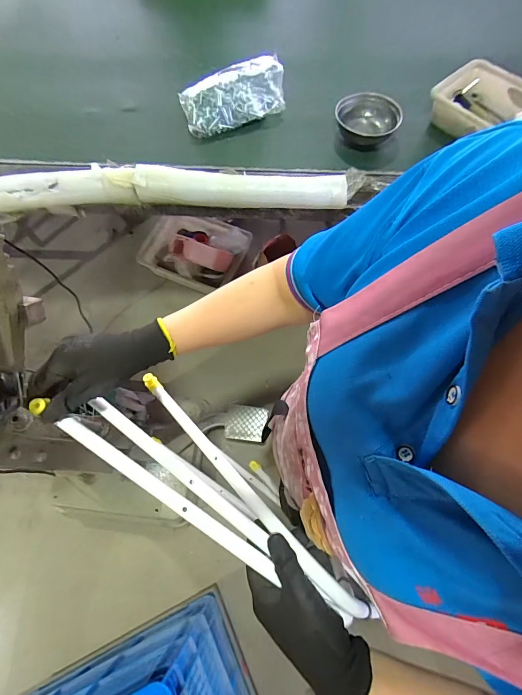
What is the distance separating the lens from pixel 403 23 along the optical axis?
110.5 cm

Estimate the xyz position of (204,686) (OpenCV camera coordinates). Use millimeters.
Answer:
(-131, 786, 795)

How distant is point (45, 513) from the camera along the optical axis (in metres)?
1.34

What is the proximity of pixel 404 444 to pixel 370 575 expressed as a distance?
3.80 inches

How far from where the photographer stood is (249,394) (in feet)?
5.06

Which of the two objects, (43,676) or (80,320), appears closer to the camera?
(43,676)

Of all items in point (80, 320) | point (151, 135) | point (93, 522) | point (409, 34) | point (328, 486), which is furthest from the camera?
point (80, 320)

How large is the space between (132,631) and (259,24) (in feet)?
7.35

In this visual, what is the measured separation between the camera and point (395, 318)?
23.1cm

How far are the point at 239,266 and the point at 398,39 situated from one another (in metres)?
0.98

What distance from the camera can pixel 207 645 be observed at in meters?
0.92

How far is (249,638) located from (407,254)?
1.55m

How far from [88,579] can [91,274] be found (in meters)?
1.32

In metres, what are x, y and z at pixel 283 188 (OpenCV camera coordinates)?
(0.053, -0.367, 0.794)

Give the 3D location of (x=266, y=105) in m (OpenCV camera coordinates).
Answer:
(0.015, -0.658, 0.935)

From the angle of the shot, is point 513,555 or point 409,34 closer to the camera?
point 513,555

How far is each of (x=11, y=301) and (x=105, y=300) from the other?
161.5 centimetres

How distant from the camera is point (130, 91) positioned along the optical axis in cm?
97.8

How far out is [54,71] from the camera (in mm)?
943

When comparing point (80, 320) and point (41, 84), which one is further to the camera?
point (80, 320)

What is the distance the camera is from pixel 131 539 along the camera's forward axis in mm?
1308

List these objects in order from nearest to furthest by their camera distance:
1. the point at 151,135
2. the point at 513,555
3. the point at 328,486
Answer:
the point at 513,555 → the point at 328,486 → the point at 151,135

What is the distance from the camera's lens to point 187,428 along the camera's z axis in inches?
20.61
